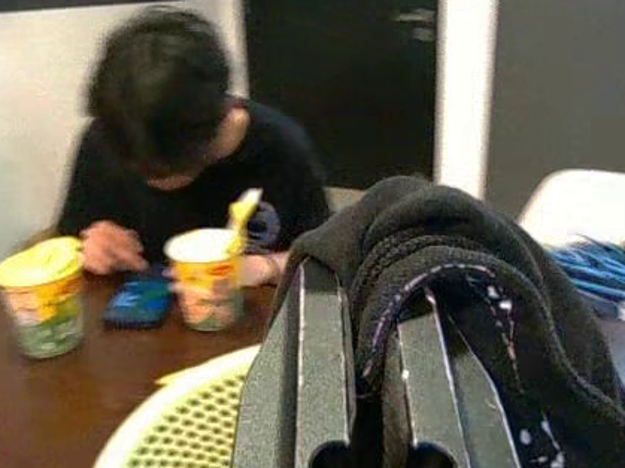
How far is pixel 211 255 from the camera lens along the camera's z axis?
2.516 feet

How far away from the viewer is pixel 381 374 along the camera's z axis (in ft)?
0.273

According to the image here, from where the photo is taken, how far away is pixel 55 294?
0.715 metres

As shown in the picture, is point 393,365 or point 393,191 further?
point 393,191

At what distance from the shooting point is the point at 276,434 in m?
0.071

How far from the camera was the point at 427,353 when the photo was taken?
0.257 feet

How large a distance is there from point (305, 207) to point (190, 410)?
52.2 centimetres

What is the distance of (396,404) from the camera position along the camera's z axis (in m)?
0.075

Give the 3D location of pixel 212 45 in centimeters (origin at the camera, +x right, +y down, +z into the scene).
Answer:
(-13.2, -24.7, 77.8)

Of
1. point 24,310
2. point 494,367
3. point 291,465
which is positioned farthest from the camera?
point 24,310

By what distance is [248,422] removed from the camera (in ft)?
0.238

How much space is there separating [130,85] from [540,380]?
724 millimetres

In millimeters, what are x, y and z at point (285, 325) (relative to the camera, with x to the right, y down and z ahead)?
(-4, 12, 84)

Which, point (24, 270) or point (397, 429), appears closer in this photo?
point (397, 429)

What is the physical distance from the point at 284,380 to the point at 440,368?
19 mm

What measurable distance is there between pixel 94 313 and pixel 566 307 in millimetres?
801

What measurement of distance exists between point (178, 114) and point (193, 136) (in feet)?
0.128

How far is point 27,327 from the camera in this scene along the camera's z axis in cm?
71.7

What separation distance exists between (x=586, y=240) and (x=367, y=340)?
106.6 cm

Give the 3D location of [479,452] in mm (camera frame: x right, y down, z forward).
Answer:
(18, 24, 69)

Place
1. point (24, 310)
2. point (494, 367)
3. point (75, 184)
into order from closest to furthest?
point (494, 367) < point (24, 310) < point (75, 184)

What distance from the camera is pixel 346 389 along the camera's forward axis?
0.243 feet

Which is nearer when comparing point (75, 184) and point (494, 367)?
point (494, 367)
